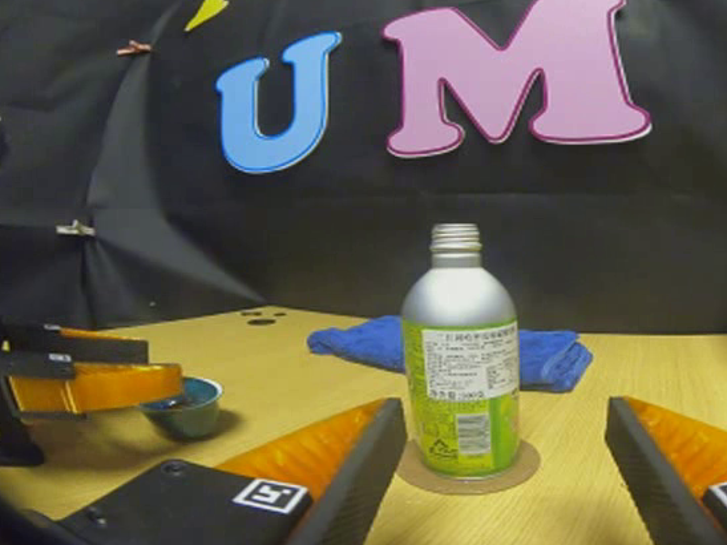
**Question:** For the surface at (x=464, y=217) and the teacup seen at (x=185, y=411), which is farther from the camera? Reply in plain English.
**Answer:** Of the surface at (x=464, y=217) and the teacup seen at (x=185, y=411), the camera is farther from the surface at (x=464, y=217).

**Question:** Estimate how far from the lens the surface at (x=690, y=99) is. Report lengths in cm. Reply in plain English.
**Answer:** The surface at (x=690, y=99) appears at a camera distance of 36.4 centimetres.

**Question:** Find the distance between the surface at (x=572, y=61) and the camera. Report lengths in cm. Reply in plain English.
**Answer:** Along the camera's viewing axis, the surface at (x=572, y=61) is 43.7 centimetres out.

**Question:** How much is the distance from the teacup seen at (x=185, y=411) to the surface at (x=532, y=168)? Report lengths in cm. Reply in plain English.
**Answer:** The real-world distance between the teacup seen at (x=185, y=411) and the surface at (x=532, y=168) is approximately 51.2 centimetres.

